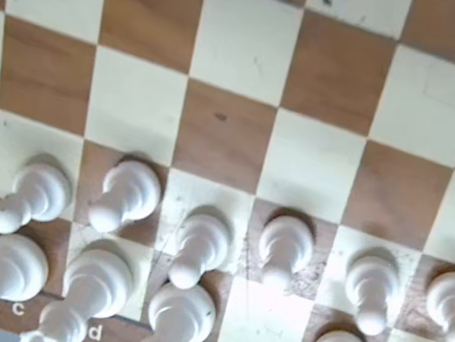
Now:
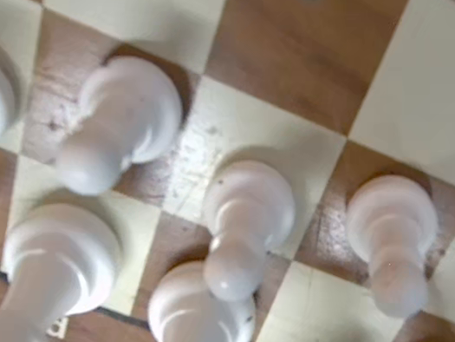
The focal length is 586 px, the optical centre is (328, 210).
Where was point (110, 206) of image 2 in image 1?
[124, 249]
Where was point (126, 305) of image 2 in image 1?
[136, 314]
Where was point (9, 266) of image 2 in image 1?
[66, 288]
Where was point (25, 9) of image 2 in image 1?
[75, 140]
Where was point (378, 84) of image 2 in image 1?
[267, 164]
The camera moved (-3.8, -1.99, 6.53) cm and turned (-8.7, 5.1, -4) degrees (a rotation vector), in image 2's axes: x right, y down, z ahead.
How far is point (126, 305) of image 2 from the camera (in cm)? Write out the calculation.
Match in image 1: (136, 314)
Lens distortion: small, but non-square pixels can throw off triangulation
Depth ~ 11.7 cm
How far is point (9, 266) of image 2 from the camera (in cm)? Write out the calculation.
Match in image 1: (66, 288)
Lens distortion: small, but non-square pixels can throw off triangulation
Depth ~ 10.1 cm
